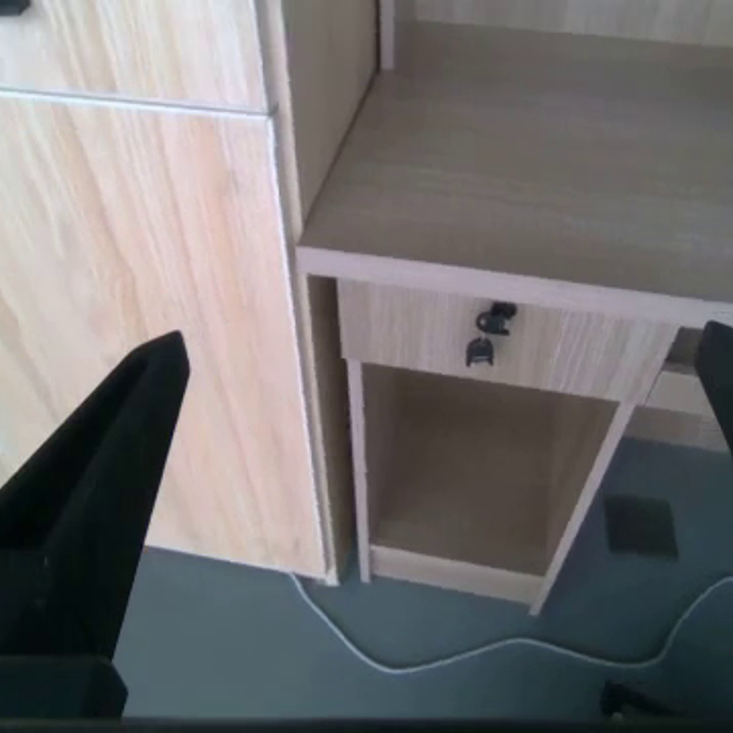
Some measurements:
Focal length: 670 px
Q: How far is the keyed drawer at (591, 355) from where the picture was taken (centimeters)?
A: 57.3
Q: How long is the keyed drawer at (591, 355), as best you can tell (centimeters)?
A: 28.1
